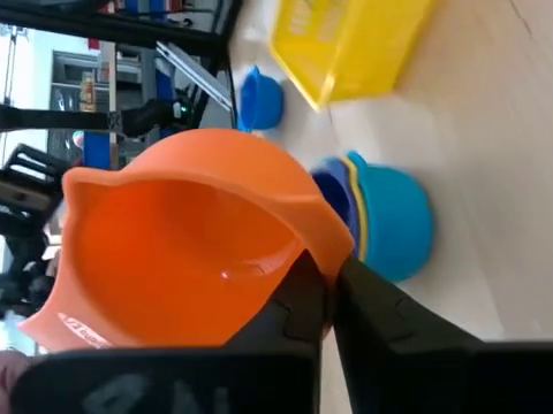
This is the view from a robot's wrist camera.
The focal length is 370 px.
(1) Estimate the distance between the camera and the orange bowl at (184, 235). Round it.
Solution: 13 cm
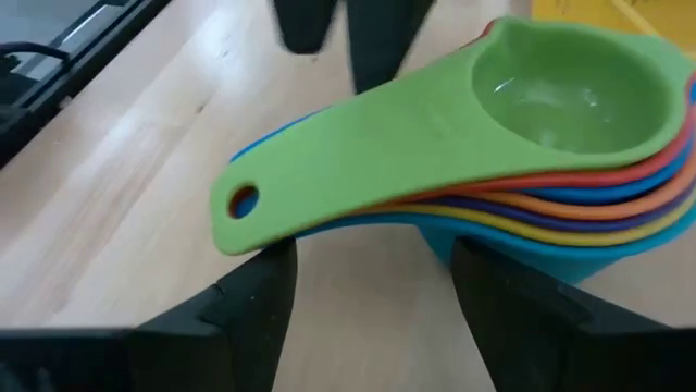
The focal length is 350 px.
(2) Estimate the distance between the camera and the green handle at (317, 175). Round it.
Solution: 9 cm
